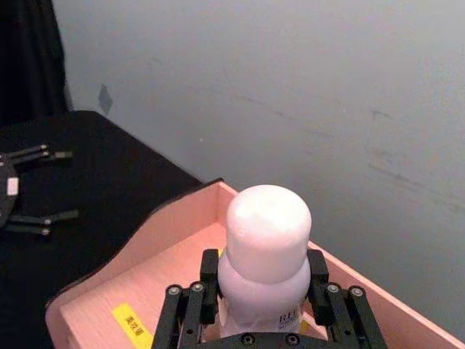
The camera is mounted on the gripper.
Prompt: Tell me the width of the white cap in the real world.
[1] 50 millimetres
[2] 30 millimetres
Response: [2] 30 millimetres

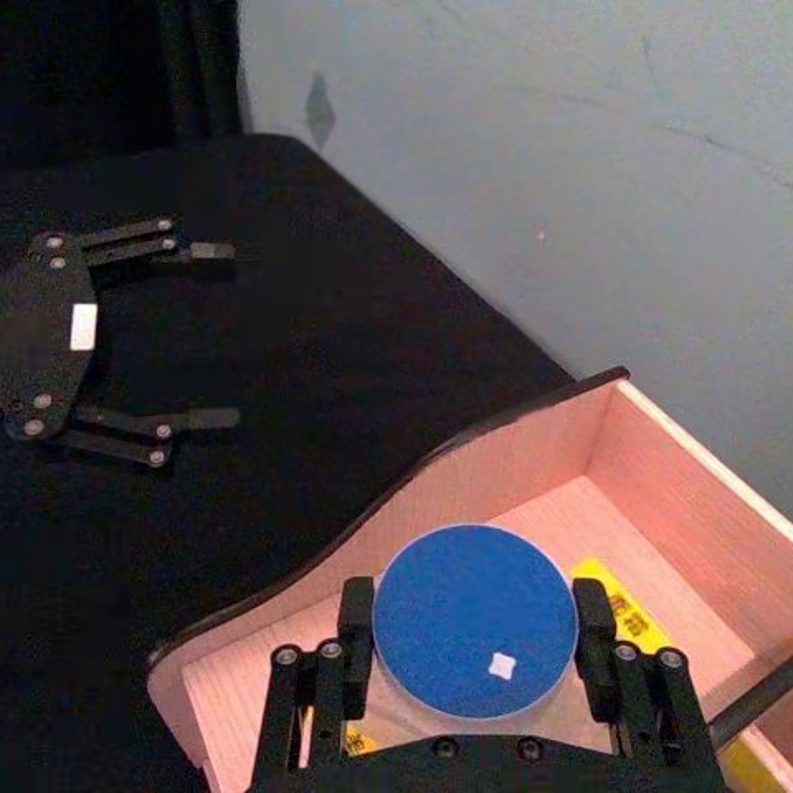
Prompt: Tell me the width of the blue lid in the real world.
[1] 75 millimetres
[2] 123 millimetres
[3] 28 millimetres
[4] 46 millimetres
Response: [4] 46 millimetres

